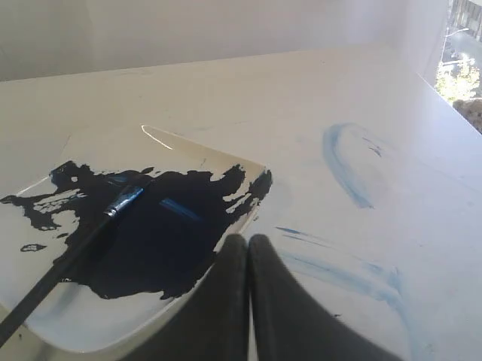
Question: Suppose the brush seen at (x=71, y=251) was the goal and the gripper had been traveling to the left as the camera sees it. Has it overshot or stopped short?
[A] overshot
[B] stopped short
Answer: [B] stopped short

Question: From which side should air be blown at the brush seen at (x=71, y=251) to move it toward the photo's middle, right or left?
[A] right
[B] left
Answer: [B] left

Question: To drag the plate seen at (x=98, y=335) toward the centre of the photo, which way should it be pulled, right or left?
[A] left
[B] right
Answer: [B] right

